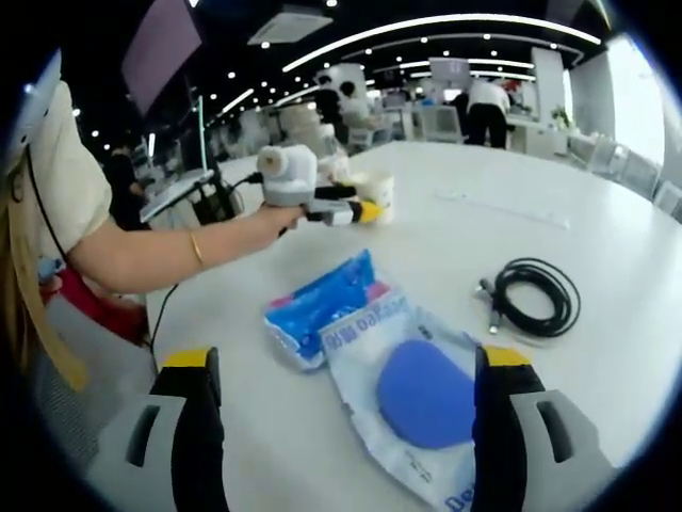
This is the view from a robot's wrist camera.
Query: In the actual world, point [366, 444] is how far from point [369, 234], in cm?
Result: 30.0 cm
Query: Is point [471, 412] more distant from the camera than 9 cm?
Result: yes
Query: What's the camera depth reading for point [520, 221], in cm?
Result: 30.8 cm
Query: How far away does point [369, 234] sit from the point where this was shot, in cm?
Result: 36.6 cm
